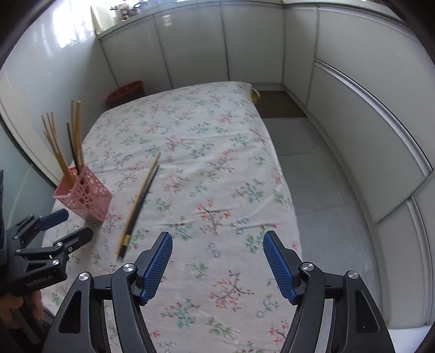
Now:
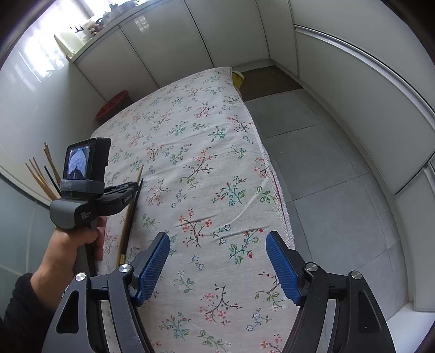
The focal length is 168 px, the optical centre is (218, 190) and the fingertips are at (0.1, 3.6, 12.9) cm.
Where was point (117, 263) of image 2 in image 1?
[120, 245]
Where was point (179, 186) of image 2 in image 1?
[199, 178]
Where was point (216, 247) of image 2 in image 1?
[233, 236]
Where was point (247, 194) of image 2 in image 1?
[265, 195]
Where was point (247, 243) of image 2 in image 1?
[262, 235]
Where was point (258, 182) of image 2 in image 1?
[274, 187]
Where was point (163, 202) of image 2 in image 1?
[181, 190]
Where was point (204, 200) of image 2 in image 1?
[224, 194]
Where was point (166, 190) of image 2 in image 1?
[185, 180]
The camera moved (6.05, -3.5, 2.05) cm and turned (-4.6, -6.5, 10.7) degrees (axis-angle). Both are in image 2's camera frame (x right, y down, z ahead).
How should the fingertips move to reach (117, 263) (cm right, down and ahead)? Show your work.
In image 1: (120, 245)
Lens distortion: too large to triangulate
Estimated depth ≈ 23.9 cm
Right of the camera ≈ -18.0 cm
Down from the camera ≈ 13.0 cm
Offset = (right, down, depth) − fingertips = (-18.0, 13.0, 23.9) − (0.1, 3.6, 12.9) = (-18.1, 9.4, 11.0) cm
If I closed now, would that point be between the fingertips? no
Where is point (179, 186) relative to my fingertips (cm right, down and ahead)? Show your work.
In image 1: (199, 178)
Lens distortion: small
Without the rotation = (199, 178) rotated by (4.6, 6.5, -10.7) degrees = (215, 167)
Parallax in x = 215 − 179 = 36 px
Pixels from centre = 215 − 218 = -3 px
Depth = (focal length × move right − pixels from centre × move ahead) ÷ parallax = (168 × 6.05 − (-3) × 2.05) ÷ 36 = (1016.4 − (-6.15)) ÷ 36 = 1022.55 ÷ 36 = 28.4 cm
Right of the camera ≈ -6.9 cm
Down from the camera ≈ -0.7 cm
Offset = (right, down, depth) − fingertips = (-6.9, -0.7, 28.4) − (0.1, 3.6, 12.9) = (-7.0, -4.3, 15.5) cm
If I closed now, would that point be between the fingertips? no
